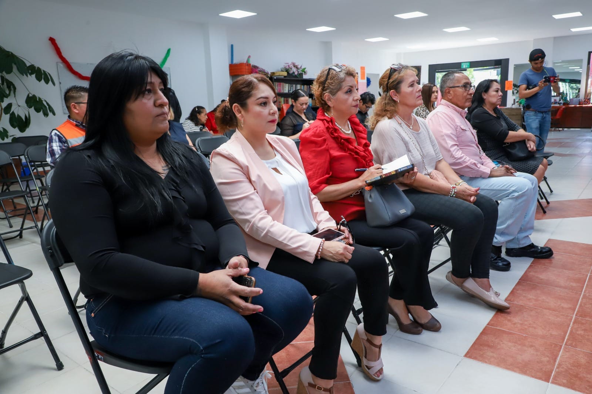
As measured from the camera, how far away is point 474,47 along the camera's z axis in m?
15.5

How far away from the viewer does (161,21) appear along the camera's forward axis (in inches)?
326

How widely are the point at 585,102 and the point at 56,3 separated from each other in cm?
1571

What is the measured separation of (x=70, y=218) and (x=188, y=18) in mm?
8275

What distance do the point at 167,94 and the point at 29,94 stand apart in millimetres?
6252

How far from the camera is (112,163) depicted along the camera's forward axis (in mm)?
1154

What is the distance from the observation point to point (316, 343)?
149 centimetres

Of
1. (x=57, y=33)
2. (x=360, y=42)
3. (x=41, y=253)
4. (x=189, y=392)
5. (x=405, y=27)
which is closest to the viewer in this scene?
(x=189, y=392)

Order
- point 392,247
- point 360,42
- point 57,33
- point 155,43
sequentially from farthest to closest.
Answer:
point 360,42
point 155,43
point 57,33
point 392,247

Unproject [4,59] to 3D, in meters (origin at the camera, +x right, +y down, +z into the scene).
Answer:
(-4.02, -1.89, 5.80)

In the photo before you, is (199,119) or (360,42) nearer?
(199,119)

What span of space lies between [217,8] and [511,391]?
7.56m

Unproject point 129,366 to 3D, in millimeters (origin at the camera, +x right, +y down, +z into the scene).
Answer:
(-438, 447, 1104)

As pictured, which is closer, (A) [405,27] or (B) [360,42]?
(A) [405,27]

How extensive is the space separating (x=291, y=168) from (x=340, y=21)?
870cm

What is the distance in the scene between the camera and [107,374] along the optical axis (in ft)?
6.01

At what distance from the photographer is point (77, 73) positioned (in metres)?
7.11

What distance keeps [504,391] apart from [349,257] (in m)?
0.83

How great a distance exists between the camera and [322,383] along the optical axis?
4.88ft

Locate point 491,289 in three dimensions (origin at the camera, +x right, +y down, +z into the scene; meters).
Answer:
(1.09, 0.52, 2.34)

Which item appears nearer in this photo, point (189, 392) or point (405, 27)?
point (189, 392)

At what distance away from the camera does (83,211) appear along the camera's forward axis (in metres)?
1.06

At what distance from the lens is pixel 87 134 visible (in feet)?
3.92
